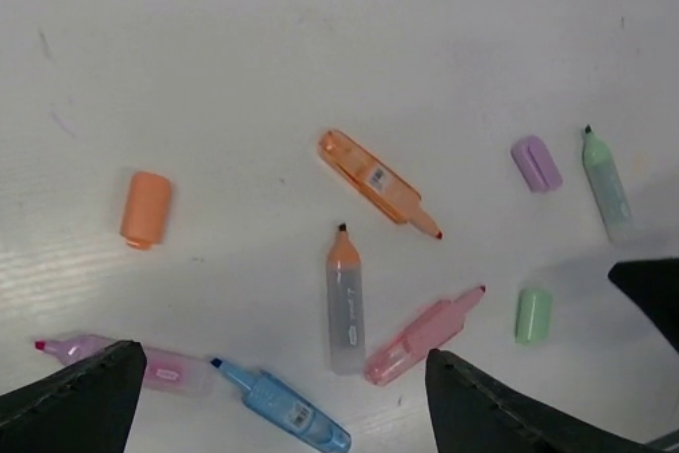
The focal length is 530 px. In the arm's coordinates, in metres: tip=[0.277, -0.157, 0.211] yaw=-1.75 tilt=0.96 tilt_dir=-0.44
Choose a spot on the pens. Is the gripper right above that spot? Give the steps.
Pens: at (342, 301)
Where the gripper would land: (187, 332)
Gap right in the image ≈ 0.102 m
Gap up in the image ≈ 0.021 m
Image right, in the arm's axes = (cos(yaw), sin(yaw)) = (cos(-1.75), sin(-1.75)) = (-0.178, -0.984)
Image up, in the arm's axes = (-sin(yaw), cos(yaw)) = (0.984, -0.178)
Move = gap right × image right + gap up × image up = 0.102 × (-0.178, -0.984) + 0.021 × (0.984, -0.178) = (0.003, -0.104) m
New position = tip + move = (0.277, -0.157) + (0.003, -0.104) = (0.280, -0.261) m
Distance to move = √(0.003² + (-0.104)²) = 0.104 m
Lined up (within 0.02 m)? 0.104 ≥ 0.02, so no
